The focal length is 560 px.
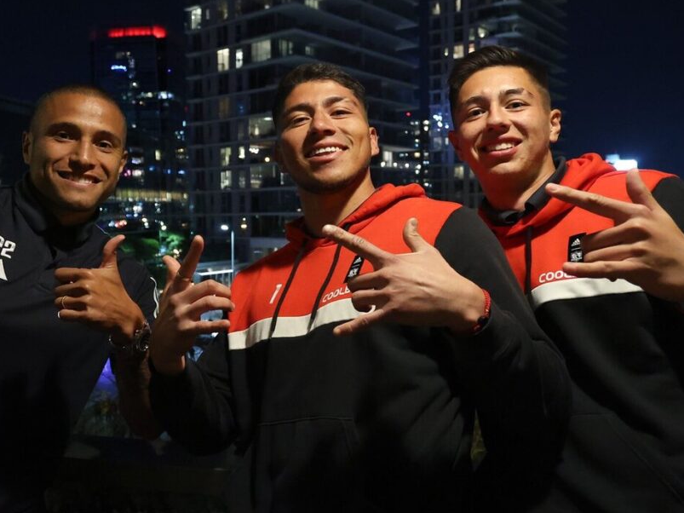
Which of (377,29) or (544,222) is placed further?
(377,29)

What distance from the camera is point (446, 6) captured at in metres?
76.3

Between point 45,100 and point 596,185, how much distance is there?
8.71 feet

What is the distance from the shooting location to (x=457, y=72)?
277 cm

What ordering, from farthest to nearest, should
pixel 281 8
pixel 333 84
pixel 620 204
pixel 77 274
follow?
pixel 281 8
pixel 333 84
pixel 77 274
pixel 620 204

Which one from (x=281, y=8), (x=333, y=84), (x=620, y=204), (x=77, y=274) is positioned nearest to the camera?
(x=620, y=204)

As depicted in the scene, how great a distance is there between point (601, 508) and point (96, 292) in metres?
2.04

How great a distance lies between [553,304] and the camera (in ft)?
7.25

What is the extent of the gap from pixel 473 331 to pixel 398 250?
570 mm

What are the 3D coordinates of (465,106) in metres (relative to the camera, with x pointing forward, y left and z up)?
(2.68, -0.57, 0.70)

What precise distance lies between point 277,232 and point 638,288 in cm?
4793

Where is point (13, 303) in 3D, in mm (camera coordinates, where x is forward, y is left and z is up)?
(2372, 1435, -207)

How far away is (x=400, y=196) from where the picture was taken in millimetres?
2392

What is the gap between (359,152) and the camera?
2.51 metres

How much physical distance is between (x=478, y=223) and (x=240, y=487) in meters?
1.36

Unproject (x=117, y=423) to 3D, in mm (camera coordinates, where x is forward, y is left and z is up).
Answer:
(4477, 1826, -1366)

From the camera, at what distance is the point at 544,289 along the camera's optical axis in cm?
224

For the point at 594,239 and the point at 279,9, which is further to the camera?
the point at 279,9

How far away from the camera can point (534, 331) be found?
1946 mm

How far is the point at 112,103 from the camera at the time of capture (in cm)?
286

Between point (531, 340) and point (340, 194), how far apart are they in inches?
41.5

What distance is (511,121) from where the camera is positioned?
8.33 ft

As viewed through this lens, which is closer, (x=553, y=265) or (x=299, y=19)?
(x=553, y=265)
